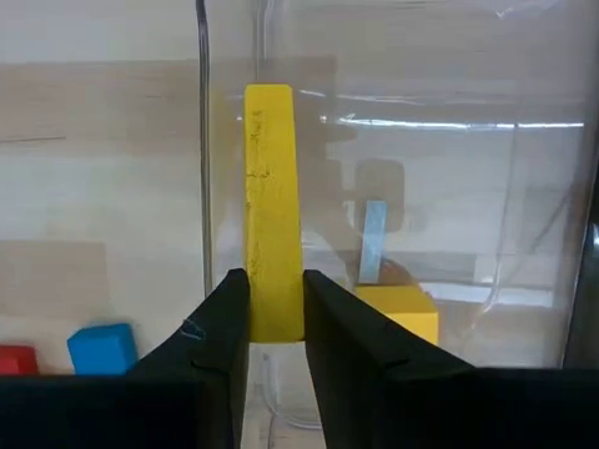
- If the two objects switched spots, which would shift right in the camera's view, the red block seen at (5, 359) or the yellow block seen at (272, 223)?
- the red block
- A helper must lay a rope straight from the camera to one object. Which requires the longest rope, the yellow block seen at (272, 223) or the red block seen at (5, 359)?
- the red block
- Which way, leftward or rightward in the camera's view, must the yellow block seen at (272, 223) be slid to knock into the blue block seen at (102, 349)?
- leftward
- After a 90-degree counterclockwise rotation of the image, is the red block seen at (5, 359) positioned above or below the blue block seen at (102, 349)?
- below
